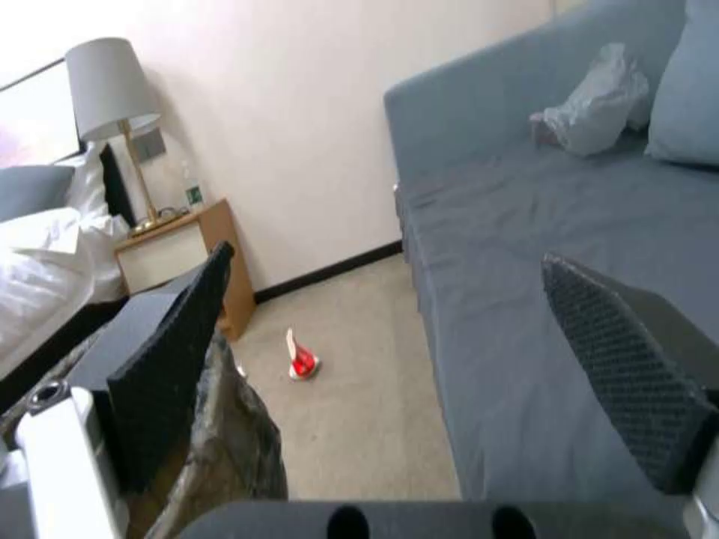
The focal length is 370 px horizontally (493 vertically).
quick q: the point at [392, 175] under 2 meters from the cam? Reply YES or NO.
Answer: YES
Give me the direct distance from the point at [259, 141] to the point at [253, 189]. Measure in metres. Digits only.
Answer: 0.16
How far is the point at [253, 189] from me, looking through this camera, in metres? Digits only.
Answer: 1.64
